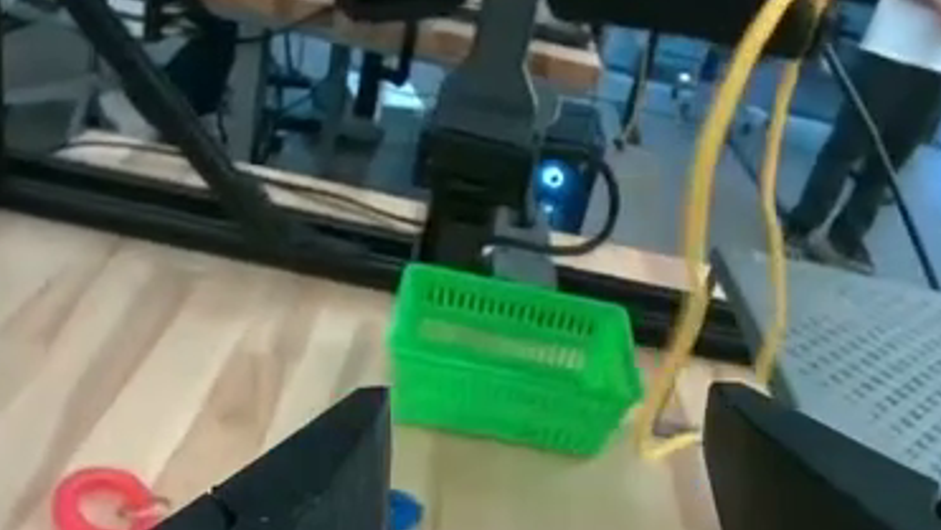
**Question:** How much does the wrist need to advance for the fingertips to be even with the green tray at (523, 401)? Measure in centimetres. Number only.
**Answer:** 33.3

